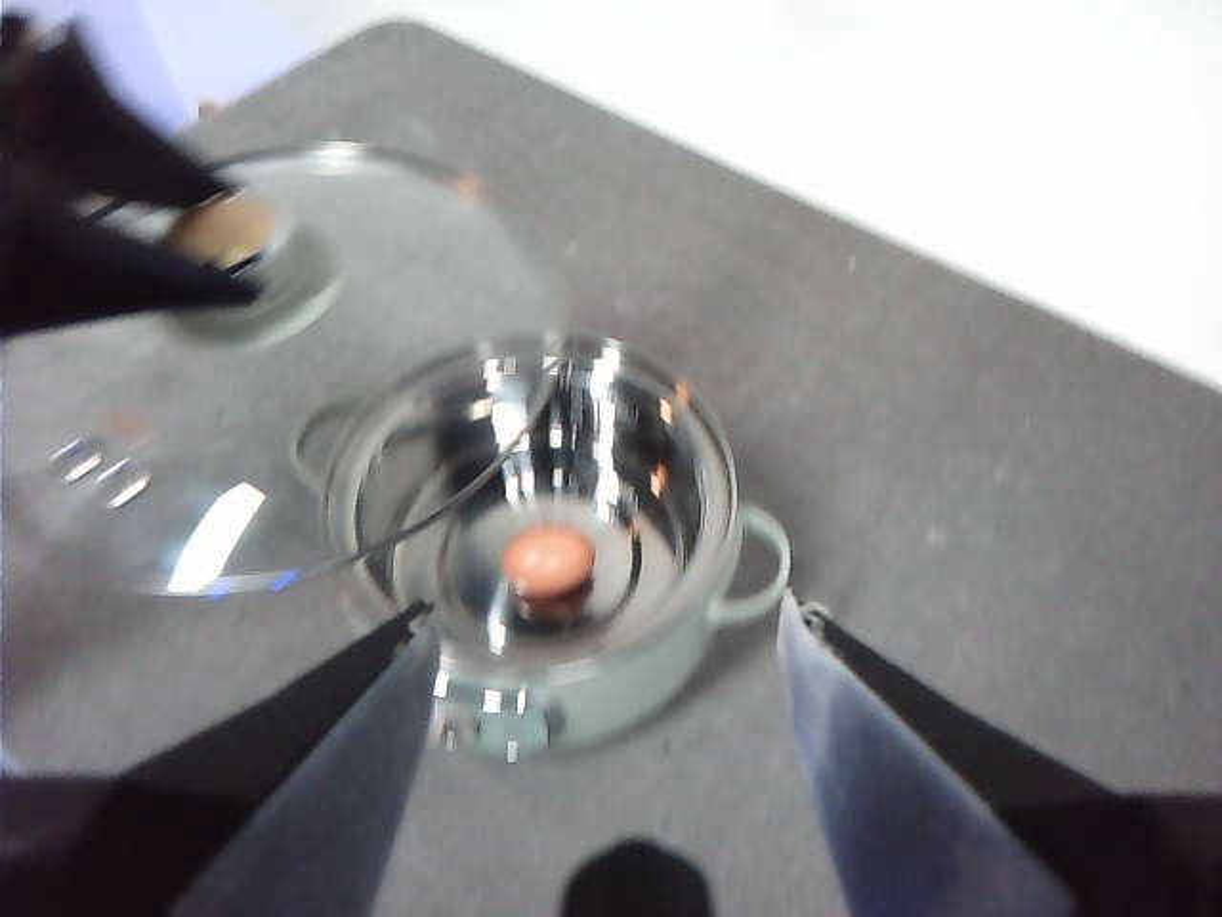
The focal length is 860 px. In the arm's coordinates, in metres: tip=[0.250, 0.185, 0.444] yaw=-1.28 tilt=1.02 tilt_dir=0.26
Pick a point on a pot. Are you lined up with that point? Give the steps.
Pot: pixel (573, 700)
Going straight down, the gripper lands: below the picture
Gap right in the picture ≈ -0.011 m
Gap up in the picture ≈ 0.110 m
Picture right, in the arm's axes = (cos(yaw), sin(yaw)) = (cos(-1.28), sin(-1.28)) = (0.287, -0.958)
Picture up, in the arm's axes = (-sin(yaw), cos(yaw)) = (0.958, 0.287)
Move = gap right × picture right + gap up × picture up = -0.011 × (0.287, -0.958) + 0.110 × (0.958, 0.287) = (0.102, 0.042) m
Goal = tip + move = (0.250, 0.185) + (0.102, 0.042) = (0.352, 0.227) m
Distance to move = √(0.102² + 0.042²) = 0.110 m
Lined up (within 0.02 m)? 0.110 ≥ 0.02, so no
